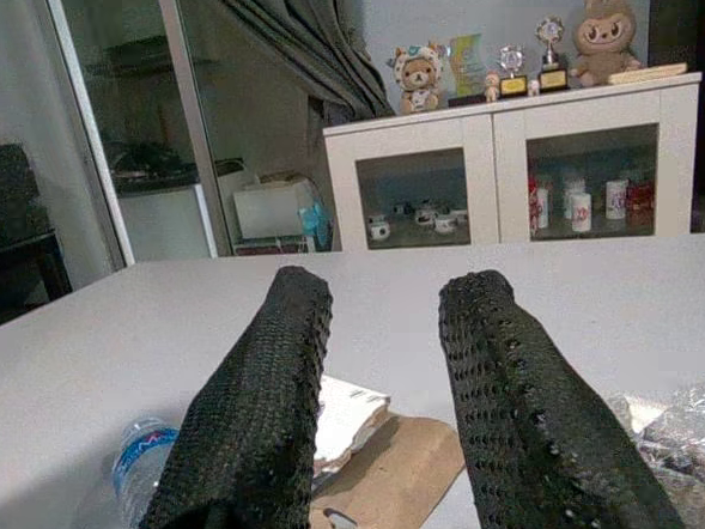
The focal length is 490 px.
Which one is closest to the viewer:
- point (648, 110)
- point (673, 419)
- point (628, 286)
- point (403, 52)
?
point (673, 419)

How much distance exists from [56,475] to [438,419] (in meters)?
0.264

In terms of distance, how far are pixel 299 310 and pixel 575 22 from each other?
1412mm

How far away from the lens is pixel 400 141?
1.047 meters

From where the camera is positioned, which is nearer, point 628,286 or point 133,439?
point 133,439

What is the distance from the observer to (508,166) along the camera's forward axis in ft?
3.335

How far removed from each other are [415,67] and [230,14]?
541 millimetres

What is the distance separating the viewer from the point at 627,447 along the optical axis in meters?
0.061

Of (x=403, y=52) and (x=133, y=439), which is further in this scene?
(x=403, y=52)

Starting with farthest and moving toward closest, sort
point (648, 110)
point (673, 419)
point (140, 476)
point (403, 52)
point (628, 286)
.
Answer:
1. point (403, 52)
2. point (648, 110)
3. point (628, 286)
4. point (140, 476)
5. point (673, 419)

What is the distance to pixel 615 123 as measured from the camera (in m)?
0.944

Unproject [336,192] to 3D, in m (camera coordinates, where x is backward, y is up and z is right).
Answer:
(-1.115, 0.166, -0.035)

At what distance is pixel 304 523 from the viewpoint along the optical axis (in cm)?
7.2

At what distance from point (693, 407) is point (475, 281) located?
0.151m

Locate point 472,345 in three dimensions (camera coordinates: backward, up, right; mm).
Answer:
(-85, -14, 21)

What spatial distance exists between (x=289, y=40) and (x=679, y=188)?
3.320ft

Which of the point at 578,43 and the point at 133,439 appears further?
the point at 578,43

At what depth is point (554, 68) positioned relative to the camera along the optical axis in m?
1.169

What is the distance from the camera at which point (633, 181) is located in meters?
1.035

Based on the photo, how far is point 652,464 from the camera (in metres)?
0.186

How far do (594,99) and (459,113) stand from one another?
260 mm

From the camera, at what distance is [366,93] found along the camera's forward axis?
4.366 feet

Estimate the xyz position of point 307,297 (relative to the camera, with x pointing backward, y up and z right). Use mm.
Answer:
(-89, -6, -8)
